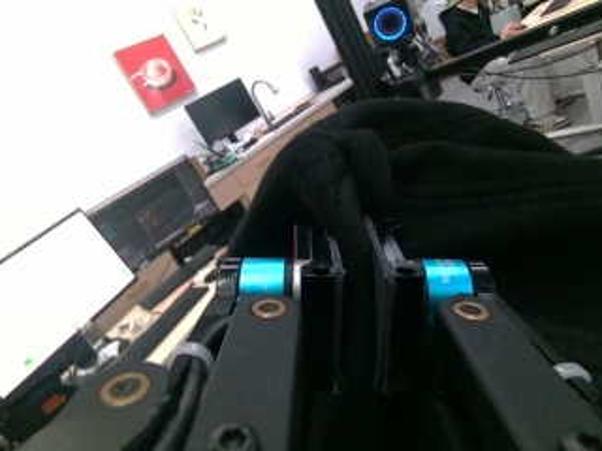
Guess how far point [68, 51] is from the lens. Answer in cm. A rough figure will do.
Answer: 279 centimeters
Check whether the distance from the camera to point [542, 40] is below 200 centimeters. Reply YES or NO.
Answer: YES
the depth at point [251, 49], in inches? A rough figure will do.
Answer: 146 inches
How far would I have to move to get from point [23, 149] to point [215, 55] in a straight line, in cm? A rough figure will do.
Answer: 167 centimeters
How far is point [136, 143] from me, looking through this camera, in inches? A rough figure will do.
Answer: 118 inches
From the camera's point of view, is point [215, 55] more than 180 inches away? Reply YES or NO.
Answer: NO
